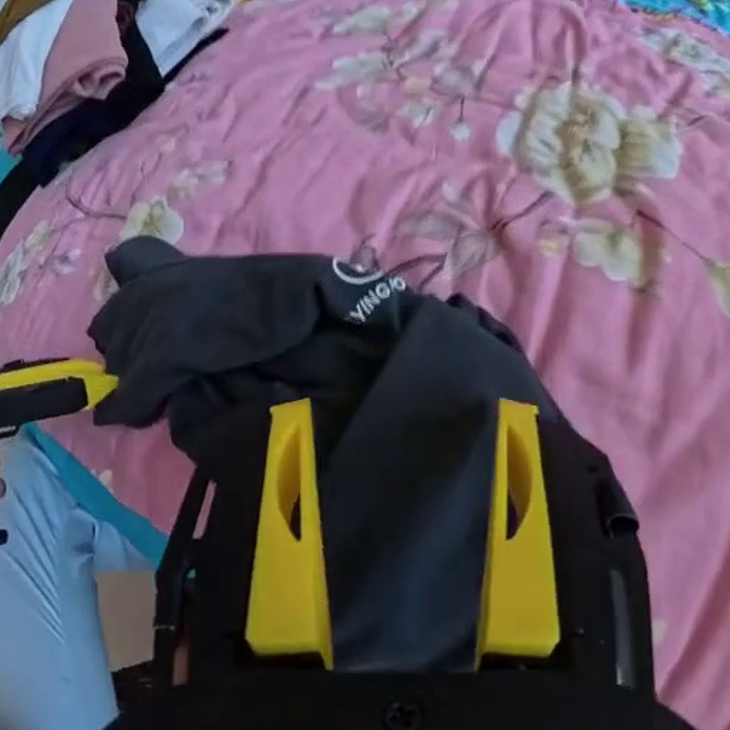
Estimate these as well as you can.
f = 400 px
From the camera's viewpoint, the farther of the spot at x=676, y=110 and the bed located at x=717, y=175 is the spot at x=676, y=110.
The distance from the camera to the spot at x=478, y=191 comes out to 10 inches.
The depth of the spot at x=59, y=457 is 12 inches.
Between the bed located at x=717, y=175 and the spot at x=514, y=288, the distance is 8 inches.
